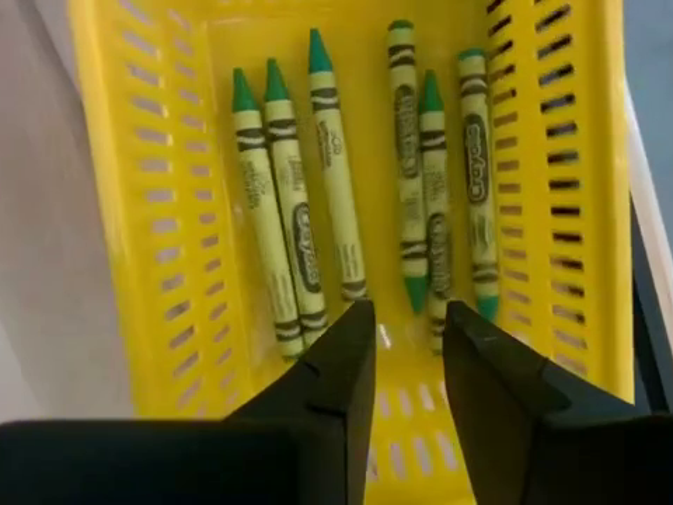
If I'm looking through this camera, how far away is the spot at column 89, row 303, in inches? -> Around 6.1 inches.
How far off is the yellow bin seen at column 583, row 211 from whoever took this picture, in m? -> It's roughly 0.110 meters from the lens.
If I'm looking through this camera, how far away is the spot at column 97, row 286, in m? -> Approximately 0.155 meters.
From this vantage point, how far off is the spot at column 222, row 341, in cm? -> That's 13.5 centimeters.
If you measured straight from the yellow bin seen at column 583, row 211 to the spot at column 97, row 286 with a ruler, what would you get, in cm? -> My estimate is 14.8 centimeters.
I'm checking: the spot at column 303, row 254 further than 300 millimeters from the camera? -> no
